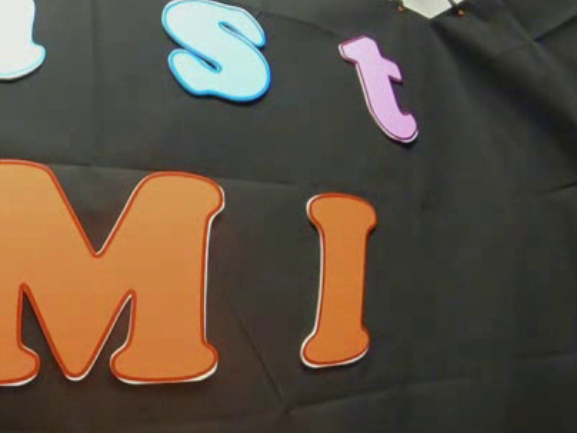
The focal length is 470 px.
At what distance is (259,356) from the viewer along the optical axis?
0.660 metres

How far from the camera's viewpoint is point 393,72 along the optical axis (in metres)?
1.074

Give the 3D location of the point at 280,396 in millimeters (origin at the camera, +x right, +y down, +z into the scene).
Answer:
(9, 305, 669)

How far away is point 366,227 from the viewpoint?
83.1 cm

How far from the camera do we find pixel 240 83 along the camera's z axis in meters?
0.775

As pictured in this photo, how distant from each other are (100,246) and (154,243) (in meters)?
0.074

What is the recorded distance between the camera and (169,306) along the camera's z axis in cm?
58.8

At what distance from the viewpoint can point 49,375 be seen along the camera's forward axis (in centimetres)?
49.2

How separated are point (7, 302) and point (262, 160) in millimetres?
460

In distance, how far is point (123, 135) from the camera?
0.627 metres

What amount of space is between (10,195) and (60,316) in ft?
0.630

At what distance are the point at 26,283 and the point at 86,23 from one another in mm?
516

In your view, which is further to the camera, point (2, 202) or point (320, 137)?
point (320, 137)

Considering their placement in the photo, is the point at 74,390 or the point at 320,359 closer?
the point at 74,390

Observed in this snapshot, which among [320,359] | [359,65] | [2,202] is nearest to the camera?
[2,202]

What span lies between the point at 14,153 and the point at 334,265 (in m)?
0.534

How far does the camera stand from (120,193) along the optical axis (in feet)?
1.932

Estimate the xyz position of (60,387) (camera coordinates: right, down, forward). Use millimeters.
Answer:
(-277, 255, 496)

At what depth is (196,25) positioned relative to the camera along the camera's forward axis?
2.584ft

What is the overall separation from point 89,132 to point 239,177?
23.9 centimetres

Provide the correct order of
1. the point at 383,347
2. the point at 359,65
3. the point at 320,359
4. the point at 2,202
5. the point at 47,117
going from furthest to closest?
the point at 359,65 > the point at 383,347 > the point at 320,359 > the point at 47,117 > the point at 2,202

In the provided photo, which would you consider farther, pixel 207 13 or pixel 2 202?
pixel 207 13

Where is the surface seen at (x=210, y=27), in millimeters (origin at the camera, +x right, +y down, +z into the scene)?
(-107, -398, 801)
